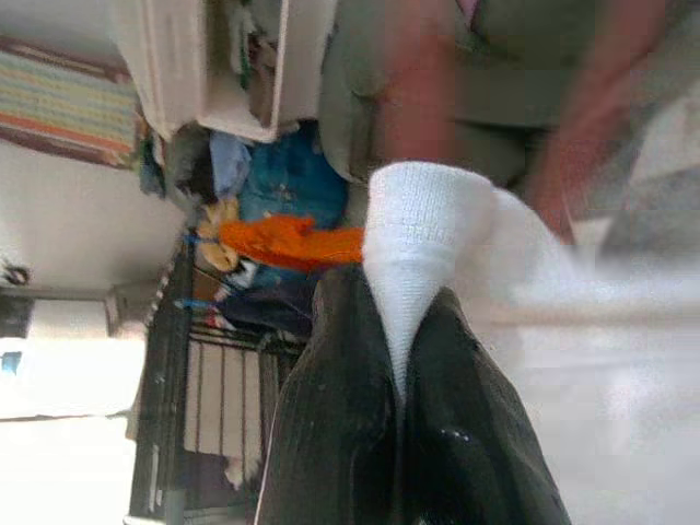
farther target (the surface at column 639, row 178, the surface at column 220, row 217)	the surface at column 220, row 217
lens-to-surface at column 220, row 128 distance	1.03 m
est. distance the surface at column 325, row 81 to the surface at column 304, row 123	0.14 m
